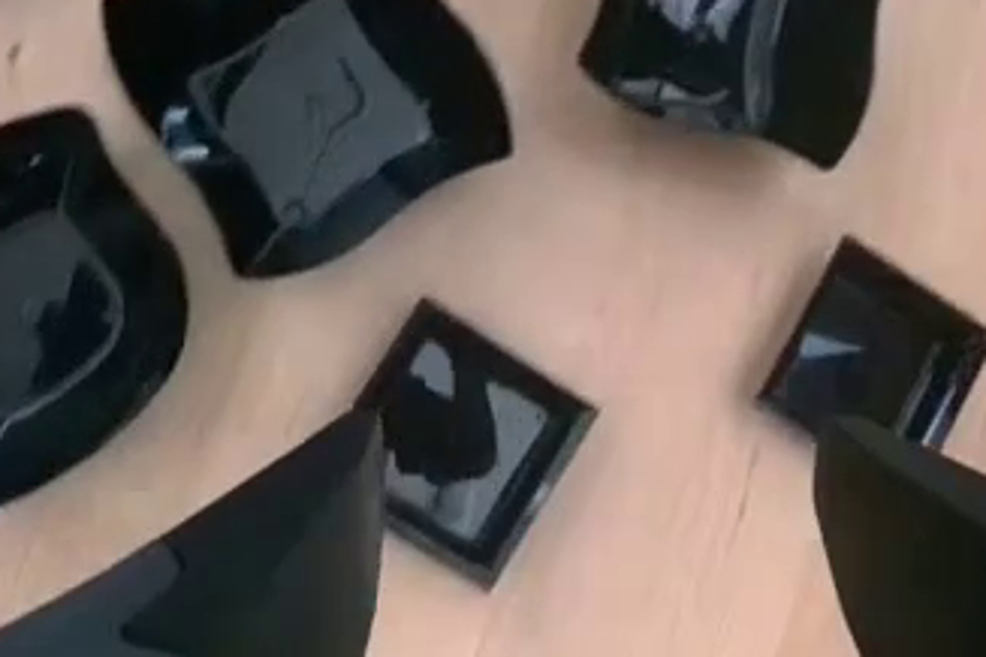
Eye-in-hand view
The lateral offset of the black plate near (300, 64) from the gripper fingertips is 7.0 centimeters left.
The lateral offset of the small square plate near (486, 426) from the gripper fingertips is 1.4 centimeters left.
Ignoring sideways offset, the black plate near (300, 64) is ahead of the fingertips along the gripper's axis by 20.6 centimeters.
The approach-axis offset between the TCP and the small square plate near (486, 426) is 16.8 centimeters.
